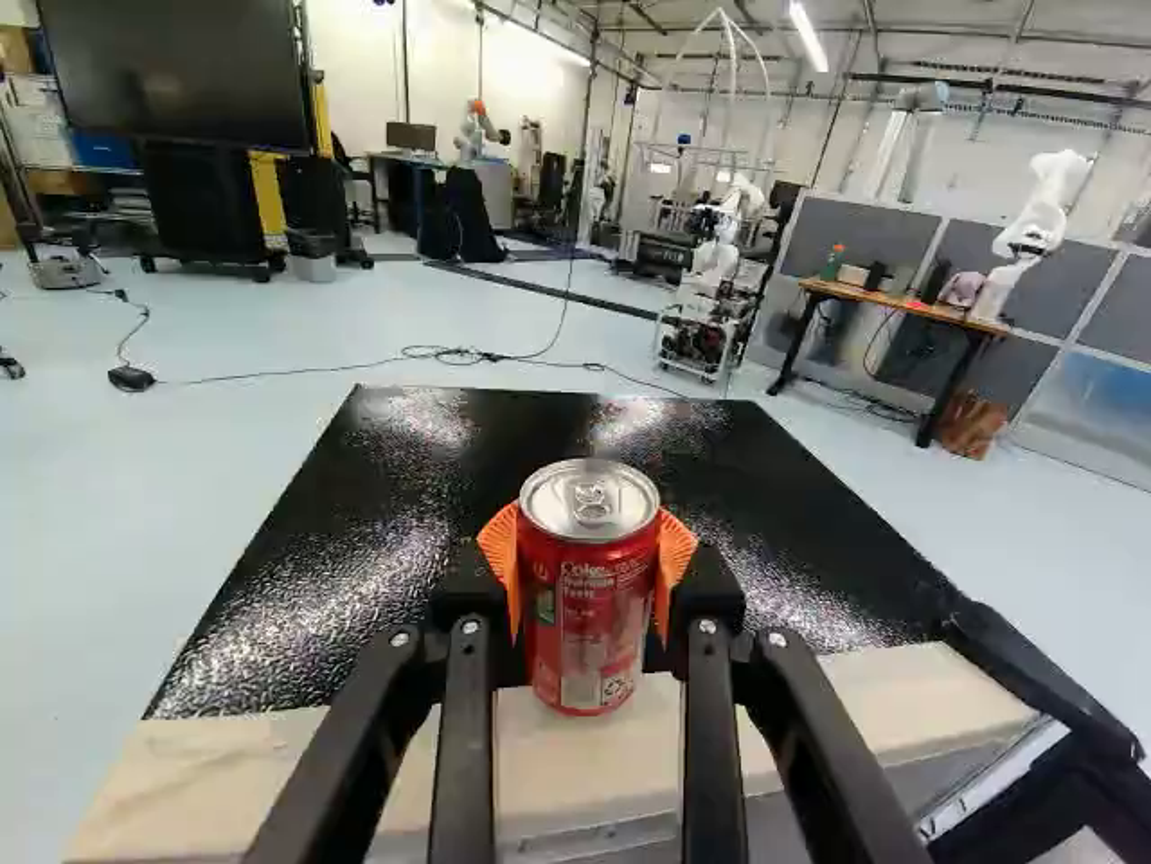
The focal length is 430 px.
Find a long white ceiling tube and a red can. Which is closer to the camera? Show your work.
Long white ceiling tube: pixel (806, 36), depth ≈ 535.1 cm
Red can: pixel (588, 603), depth ≈ 16.4 cm
Comparison: 16.4 < 535.1
Closer: red can
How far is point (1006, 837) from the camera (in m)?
0.24
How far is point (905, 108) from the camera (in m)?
2.51
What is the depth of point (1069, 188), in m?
1.74
